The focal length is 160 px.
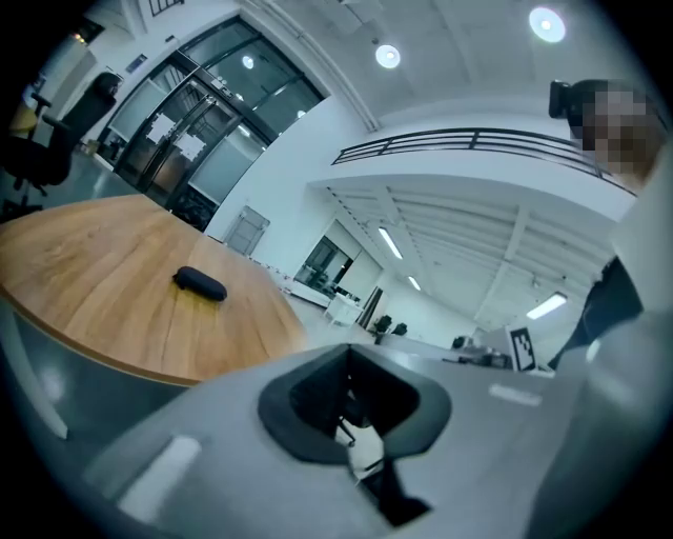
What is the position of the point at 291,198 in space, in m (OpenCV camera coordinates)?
(-1.123, -1.500, 3.205)

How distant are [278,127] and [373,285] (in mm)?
5829

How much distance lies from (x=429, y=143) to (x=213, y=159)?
388.3cm

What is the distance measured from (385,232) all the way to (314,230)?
5.683 ft

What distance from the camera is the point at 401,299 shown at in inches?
216.54

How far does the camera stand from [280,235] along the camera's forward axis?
3.333m

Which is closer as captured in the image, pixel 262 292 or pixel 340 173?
pixel 262 292

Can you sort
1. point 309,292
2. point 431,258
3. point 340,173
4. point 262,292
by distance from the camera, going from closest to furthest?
1. point 262,292
2. point 340,173
3. point 431,258
4. point 309,292

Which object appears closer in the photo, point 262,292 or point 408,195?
point 262,292

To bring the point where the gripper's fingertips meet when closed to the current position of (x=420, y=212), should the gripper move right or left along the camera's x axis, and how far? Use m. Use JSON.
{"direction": "right", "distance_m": 1.200}

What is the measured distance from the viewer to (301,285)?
13.491ft

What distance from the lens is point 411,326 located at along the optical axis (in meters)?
4.897

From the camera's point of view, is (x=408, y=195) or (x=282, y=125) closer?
(x=408, y=195)

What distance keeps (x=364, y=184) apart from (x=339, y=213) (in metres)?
1.854

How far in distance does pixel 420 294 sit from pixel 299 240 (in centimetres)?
433.3

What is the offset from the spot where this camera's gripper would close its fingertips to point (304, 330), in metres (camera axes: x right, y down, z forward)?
(-0.174, 0.215, 0.529)

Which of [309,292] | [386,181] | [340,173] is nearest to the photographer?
[386,181]

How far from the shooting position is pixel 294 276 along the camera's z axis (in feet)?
12.946

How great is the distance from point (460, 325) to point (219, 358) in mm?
5660

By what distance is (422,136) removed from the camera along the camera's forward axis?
6.461 ft

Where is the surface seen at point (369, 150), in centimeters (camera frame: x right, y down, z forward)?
(50.4, -226.3, 263.3)

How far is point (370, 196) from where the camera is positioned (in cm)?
282.7

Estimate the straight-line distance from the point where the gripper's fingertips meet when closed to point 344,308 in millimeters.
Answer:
4150

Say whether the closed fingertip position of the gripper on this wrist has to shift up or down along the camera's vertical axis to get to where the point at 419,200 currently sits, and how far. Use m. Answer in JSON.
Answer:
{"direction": "up", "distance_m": 1.037}

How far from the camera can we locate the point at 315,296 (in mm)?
4517

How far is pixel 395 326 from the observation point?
5.215 meters

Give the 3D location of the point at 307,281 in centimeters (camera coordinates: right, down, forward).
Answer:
(-107.7, 43.4, 468.5)
